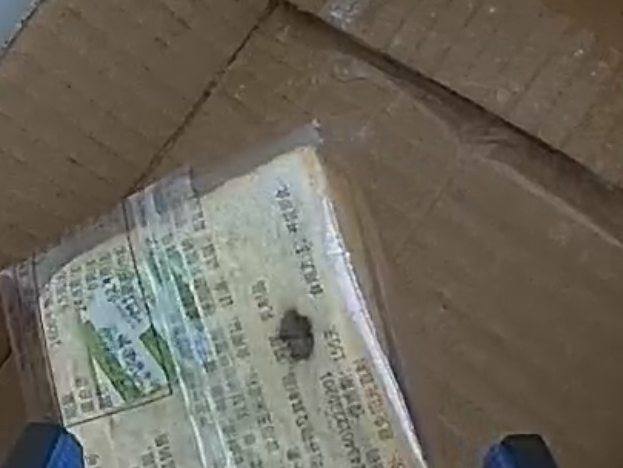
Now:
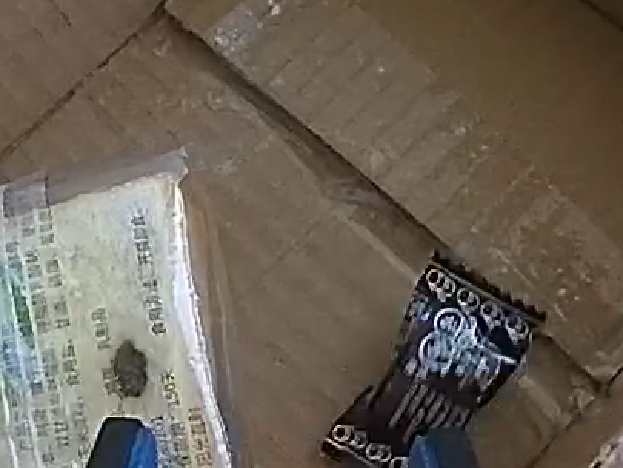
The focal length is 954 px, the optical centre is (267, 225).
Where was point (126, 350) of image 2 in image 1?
[290, 316]
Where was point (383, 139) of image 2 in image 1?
[507, 75]
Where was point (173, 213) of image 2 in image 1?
[315, 182]
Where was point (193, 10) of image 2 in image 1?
out of view
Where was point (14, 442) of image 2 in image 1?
[196, 420]
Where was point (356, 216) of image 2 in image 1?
[494, 155]
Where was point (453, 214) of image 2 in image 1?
[585, 135]
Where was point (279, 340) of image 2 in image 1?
[440, 288]
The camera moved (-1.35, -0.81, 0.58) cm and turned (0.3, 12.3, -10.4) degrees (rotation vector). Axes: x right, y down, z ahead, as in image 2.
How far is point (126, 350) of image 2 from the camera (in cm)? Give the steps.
Match in image 1: (290, 316)
Lens distortion: small
With the camera's turn undone = (290, 316) rotated by (-0.3, -12.3, 10.4) degrees = (66, 307)
Shift in x = 66 - 126 = -60 px
Pixels from centre = 66 - 267 = -201 px
Depth = (focal length * move right - pixels from centre * move ahead) / shift = (954 * (-1.35) - (-201) * 0.58) / (-60) = (-1287.9 - (-116.58)) / (-60) = -1171.32 / (-60) = 19.5 cm
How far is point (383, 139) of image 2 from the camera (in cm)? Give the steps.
Match in image 1: (507, 75)
Lens distortion: too large to triangulate
Depth ≈ 23.3 cm
